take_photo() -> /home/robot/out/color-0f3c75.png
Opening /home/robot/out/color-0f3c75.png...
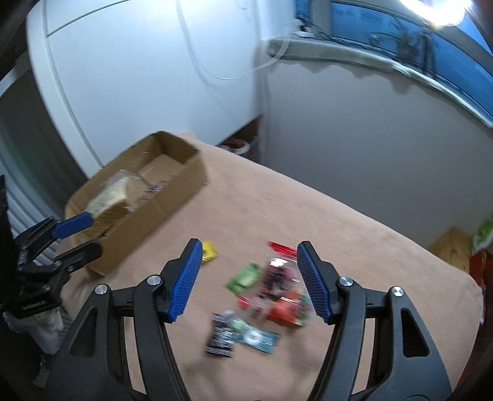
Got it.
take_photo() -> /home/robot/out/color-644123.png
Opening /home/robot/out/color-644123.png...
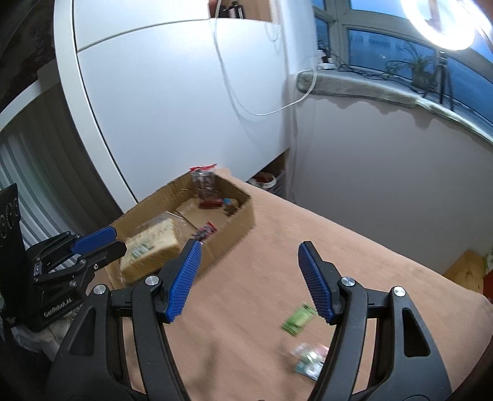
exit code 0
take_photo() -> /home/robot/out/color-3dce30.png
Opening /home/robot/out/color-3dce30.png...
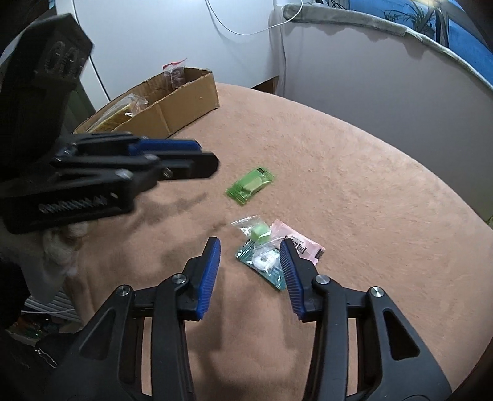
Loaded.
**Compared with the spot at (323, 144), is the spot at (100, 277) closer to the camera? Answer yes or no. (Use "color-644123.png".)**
yes

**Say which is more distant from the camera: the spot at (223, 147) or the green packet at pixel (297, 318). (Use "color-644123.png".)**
I think the spot at (223, 147).

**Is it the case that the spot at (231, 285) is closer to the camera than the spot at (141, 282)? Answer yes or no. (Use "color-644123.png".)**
no

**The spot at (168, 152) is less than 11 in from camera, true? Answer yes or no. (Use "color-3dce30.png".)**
yes

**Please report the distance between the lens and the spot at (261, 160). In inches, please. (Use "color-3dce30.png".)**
Around 8.1 in.

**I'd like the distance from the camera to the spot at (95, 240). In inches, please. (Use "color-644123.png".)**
It's roughly 5.9 in from the lens.

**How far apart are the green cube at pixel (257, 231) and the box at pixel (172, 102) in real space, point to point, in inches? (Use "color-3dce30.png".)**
They're about 8.1 in apart.

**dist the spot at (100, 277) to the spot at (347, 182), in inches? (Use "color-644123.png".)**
Around 32.9 in.

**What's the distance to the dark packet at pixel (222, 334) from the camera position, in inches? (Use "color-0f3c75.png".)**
It's roughly 6.4 in from the lens.

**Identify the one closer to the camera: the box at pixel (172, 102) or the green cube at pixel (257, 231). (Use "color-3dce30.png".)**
The green cube is in front.

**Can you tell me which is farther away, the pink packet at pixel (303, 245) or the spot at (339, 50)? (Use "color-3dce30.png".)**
The spot at (339, 50) is further.

